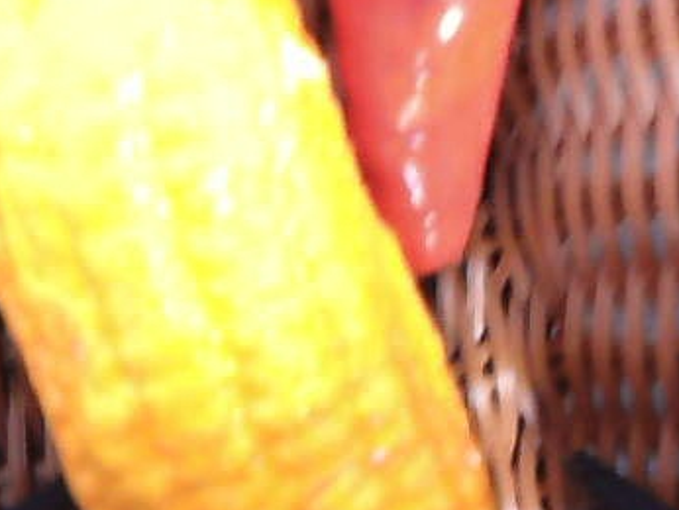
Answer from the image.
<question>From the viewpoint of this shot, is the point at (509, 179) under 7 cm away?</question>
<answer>no</answer>
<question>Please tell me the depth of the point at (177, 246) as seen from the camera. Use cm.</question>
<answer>8.7 cm</answer>
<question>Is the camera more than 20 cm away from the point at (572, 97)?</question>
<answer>no</answer>
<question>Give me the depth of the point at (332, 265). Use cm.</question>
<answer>9.1 cm</answer>
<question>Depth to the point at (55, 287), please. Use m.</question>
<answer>0.088 m</answer>
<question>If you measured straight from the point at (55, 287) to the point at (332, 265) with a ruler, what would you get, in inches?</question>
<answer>1.1 in</answer>
